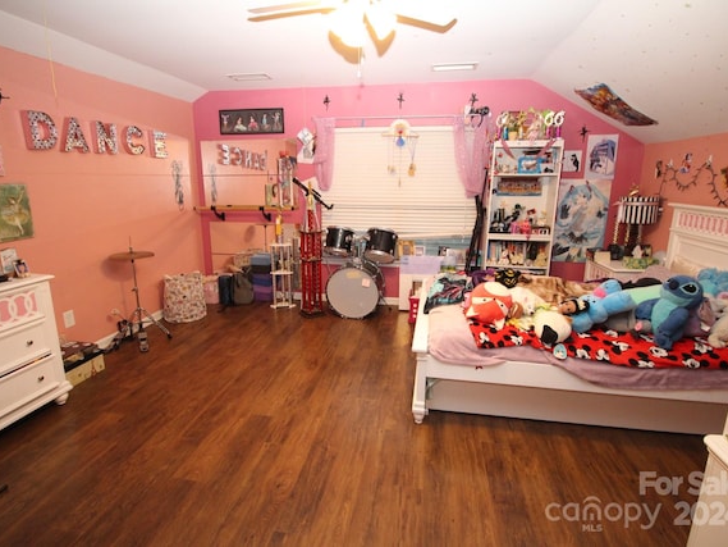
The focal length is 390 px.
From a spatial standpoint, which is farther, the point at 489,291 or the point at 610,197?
the point at 610,197

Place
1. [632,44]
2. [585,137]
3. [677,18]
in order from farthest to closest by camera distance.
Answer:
[585,137] → [632,44] → [677,18]

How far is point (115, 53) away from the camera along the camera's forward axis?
314 cm

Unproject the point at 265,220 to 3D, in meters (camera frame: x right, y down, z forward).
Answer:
(-1.18, -0.63, 4.71)

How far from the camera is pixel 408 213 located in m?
4.44

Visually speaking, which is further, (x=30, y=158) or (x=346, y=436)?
(x=30, y=158)

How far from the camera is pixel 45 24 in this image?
259cm

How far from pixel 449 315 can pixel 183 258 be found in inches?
129

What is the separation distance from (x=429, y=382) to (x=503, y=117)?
2.70m

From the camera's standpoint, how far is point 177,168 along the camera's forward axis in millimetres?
4345

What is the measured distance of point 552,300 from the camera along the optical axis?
282 centimetres

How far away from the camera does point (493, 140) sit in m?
4.00

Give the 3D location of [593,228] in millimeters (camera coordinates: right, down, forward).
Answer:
(2396, -469, 4137)

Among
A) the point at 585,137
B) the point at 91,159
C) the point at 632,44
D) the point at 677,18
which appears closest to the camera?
the point at 677,18

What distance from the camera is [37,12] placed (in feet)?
7.88

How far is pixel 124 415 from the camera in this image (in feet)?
8.11

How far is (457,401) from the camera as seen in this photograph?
99.5 inches

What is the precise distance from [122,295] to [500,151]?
3912 mm

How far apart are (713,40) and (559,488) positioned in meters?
2.36

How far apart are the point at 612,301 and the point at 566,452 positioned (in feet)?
3.01

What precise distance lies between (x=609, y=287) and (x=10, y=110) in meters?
4.15

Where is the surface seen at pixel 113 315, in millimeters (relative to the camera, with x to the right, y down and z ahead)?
(-2266, 382, 3551)

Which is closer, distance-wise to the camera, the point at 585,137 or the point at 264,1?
the point at 264,1
